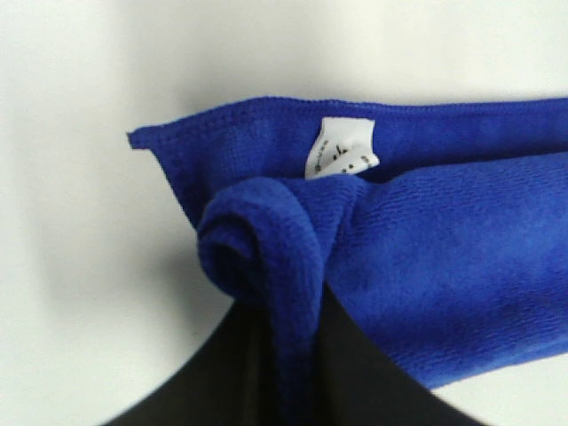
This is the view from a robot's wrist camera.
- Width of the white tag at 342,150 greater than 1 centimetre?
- yes
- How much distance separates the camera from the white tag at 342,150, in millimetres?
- ~148 millimetres
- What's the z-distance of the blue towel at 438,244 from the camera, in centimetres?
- ~14.9 centimetres
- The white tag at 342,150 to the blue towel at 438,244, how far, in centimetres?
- ~4.6 centimetres
